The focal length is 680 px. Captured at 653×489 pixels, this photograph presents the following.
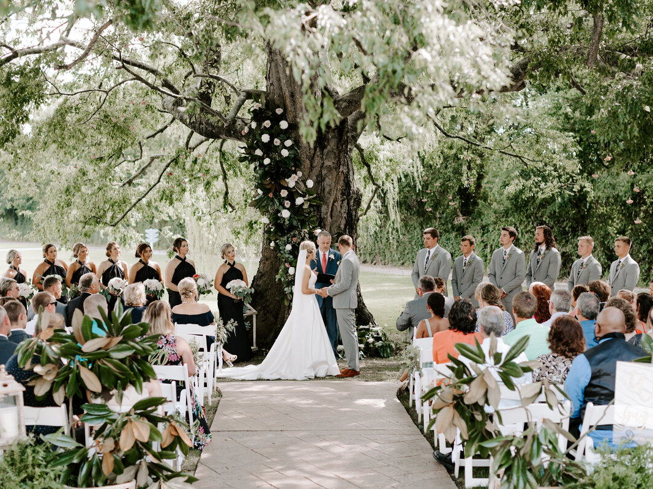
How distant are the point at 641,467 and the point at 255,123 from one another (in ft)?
25.4

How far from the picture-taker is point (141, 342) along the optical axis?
3.84 metres

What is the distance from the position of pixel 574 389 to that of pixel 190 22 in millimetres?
6369

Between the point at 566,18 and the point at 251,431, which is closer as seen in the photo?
the point at 251,431

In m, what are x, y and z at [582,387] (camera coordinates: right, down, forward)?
(1.60, 0.89, 4.23)

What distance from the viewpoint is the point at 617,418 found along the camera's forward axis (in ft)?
11.3

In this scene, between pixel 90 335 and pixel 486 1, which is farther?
pixel 486 1

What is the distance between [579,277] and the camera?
8.74 m

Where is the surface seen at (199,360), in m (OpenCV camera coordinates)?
(-1.25, 1.15, 6.71)

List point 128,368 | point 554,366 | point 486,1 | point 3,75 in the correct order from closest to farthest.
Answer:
point 128,368 < point 554,366 < point 486,1 < point 3,75

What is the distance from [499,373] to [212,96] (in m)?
8.69

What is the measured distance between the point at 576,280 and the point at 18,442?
717 cm

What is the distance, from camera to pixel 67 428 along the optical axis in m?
3.88

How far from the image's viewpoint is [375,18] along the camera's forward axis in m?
3.83

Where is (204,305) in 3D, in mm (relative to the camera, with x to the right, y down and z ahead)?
(-1346, 670, 7488)

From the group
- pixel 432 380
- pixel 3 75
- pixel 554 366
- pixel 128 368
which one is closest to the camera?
pixel 128 368

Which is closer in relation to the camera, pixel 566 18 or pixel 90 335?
pixel 90 335

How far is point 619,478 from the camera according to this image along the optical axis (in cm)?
348

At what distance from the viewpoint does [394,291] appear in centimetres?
2209

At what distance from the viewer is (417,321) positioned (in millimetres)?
7189

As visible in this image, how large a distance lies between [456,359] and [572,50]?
563cm

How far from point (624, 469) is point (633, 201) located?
56.7 ft

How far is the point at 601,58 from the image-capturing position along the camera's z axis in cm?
827
